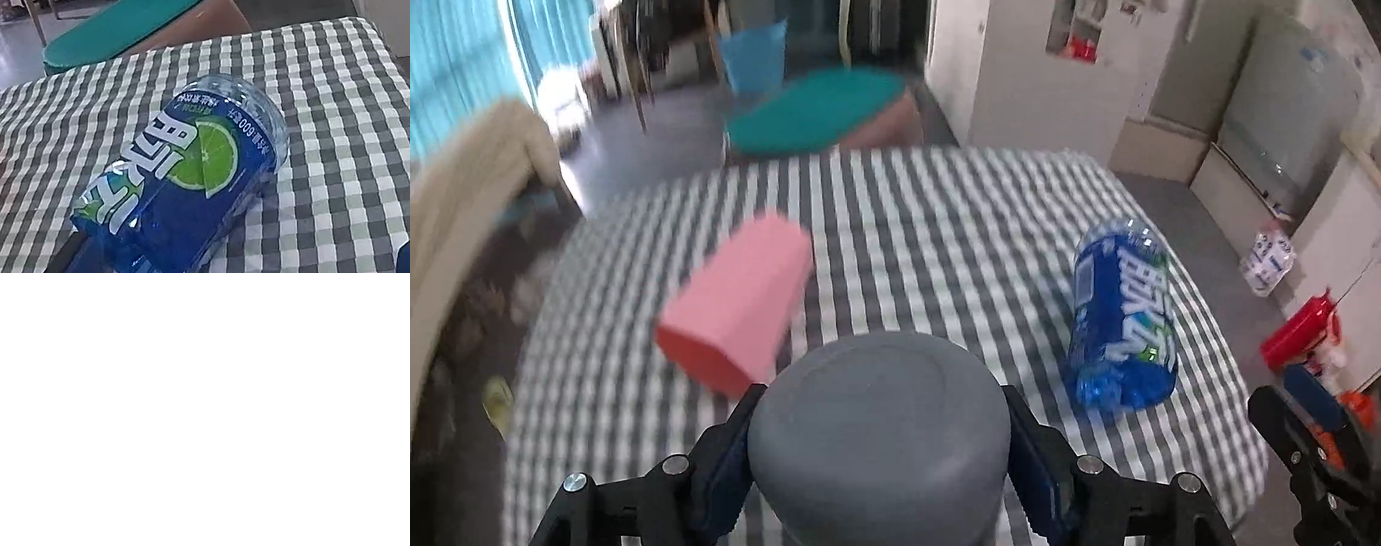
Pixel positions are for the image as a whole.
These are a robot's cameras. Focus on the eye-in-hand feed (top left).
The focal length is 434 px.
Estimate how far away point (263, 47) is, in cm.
39.0
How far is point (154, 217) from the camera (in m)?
0.177
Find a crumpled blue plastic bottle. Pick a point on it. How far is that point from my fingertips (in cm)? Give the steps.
Where the fingertips would meet: pixel (254, 241), depth ≈ 12.9 cm
Crumpled blue plastic bottle: pixel (181, 185), depth ≈ 18.9 cm
Forward = object depth - fingertip depth = 18.9 - 12.9 = 6.0 cm
Right of the fingertips ≈ -3.2 cm
Down from the fingertips ≈ -0.9 cm
Distance = √(forward² + right² + down²) = √(6.0² + (-3.2)² + (-0.9)²) = 6.9 cm
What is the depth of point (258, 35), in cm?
40.4
